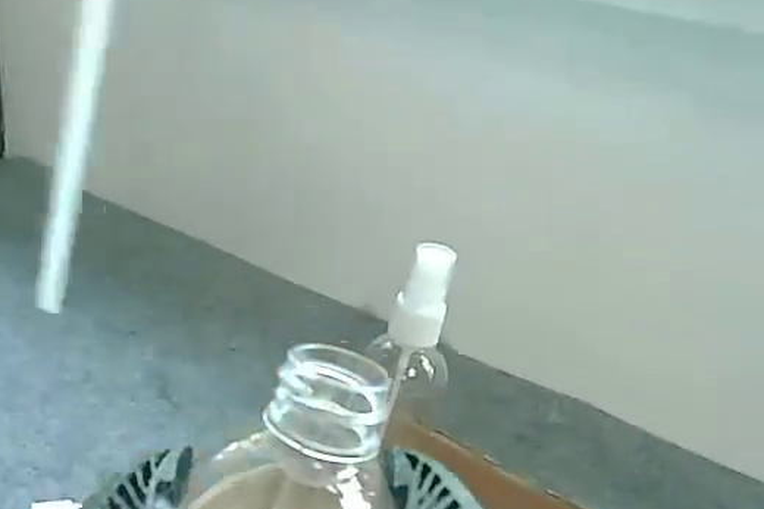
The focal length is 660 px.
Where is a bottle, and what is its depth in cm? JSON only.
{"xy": [409, 353], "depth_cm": 29.1}
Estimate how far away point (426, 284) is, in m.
0.275
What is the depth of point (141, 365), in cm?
42.2
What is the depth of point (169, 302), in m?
0.498
